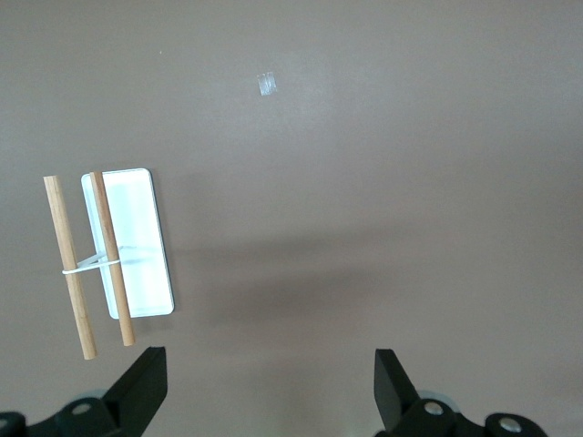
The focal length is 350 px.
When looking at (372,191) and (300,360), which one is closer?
(372,191)

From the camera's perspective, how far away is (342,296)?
0.588 m

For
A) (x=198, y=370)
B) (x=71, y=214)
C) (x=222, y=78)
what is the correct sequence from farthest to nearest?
(x=198, y=370) > (x=71, y=214) > (x=222, y=78)

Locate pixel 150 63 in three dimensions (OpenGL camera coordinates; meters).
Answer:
(-0.215, 0.238, -0.524)

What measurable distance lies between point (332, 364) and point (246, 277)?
21.4cm

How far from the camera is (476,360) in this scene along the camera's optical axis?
1.993 feet

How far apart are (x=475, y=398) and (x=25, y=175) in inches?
33.20

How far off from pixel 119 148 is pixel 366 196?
393mm

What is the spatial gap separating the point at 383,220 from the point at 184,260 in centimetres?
32.9

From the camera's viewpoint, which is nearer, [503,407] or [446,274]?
[446,274]

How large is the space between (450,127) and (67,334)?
71.7 cm

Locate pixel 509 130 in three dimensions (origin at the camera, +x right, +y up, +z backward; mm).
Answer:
(332, 142, -540)

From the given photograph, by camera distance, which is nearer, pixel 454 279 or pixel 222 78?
pixel 222 78

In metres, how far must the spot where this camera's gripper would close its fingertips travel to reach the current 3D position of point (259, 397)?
0.522

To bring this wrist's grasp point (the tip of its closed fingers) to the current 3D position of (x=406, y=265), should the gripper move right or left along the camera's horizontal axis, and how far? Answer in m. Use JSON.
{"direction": "right", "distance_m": 0.195}

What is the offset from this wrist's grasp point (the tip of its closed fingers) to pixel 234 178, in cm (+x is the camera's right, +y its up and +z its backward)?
(-8.3, 13.1, -39.0)

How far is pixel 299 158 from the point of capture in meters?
0.549

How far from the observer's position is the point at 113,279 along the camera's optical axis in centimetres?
47.2

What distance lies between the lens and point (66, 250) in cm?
42.9

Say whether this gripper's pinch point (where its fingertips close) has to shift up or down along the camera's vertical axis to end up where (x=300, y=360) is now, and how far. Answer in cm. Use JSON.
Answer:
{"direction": "down", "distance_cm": 17.7}

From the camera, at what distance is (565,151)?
0.546m

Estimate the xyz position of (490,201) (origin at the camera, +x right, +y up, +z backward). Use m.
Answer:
(0.313, 0.033, -0.560)

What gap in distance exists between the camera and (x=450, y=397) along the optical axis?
2.033 ft

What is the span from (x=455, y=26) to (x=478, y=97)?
10.9 centimetres

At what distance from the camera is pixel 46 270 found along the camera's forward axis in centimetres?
58.0

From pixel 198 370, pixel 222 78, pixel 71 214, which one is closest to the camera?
pixel 222 78

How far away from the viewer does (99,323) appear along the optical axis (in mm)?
597
